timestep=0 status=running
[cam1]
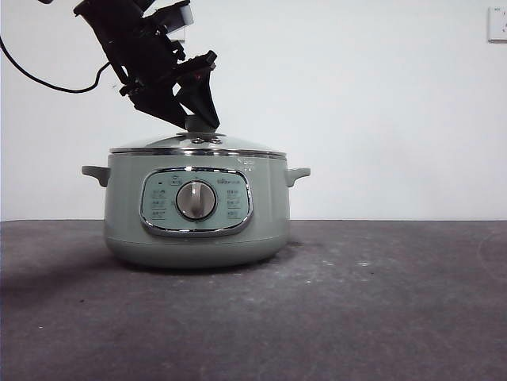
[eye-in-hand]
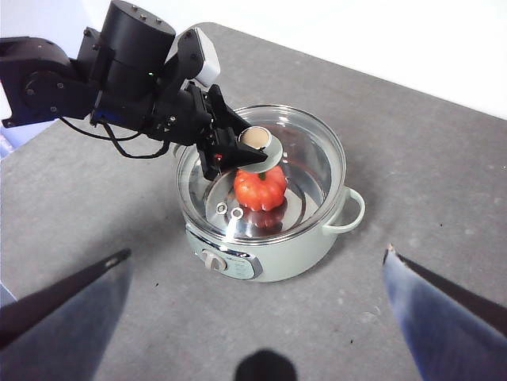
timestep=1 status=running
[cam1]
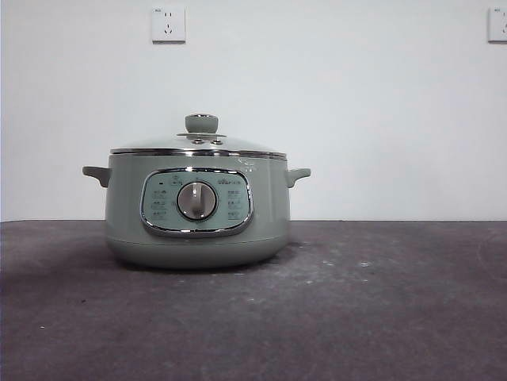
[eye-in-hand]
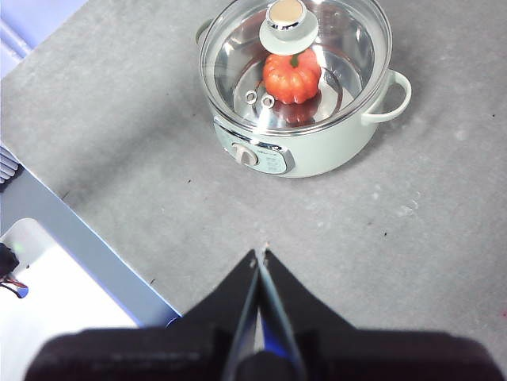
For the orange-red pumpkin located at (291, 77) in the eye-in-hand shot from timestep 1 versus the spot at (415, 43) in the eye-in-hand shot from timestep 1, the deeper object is the spot at (415, 43) in the eye-in-hand shot from timestep 1.
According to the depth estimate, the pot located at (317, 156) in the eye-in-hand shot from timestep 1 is 450 mm from the camera.
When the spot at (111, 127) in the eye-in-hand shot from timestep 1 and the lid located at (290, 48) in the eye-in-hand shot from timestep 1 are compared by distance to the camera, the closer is the lid located at (290, 48) in the eye-in-hand shot from timestep 1.
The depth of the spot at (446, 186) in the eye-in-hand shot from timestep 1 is 491 mm.
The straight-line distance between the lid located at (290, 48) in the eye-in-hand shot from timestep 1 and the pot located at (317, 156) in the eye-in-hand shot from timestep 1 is 132 mm.
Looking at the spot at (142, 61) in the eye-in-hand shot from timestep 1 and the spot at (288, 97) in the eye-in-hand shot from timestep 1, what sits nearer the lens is the spot at (288, 97) in the eye-in-hand shot from timestep 1.
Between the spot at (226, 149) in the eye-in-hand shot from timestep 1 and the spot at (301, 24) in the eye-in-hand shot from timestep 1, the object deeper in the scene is the spot at (226, 149) in the eye-in-hand shot from timestep 1.
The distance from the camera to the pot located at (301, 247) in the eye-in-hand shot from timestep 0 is 460 mm.
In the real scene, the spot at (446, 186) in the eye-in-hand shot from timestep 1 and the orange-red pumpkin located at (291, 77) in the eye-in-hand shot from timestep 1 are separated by 258 mm, point to point.
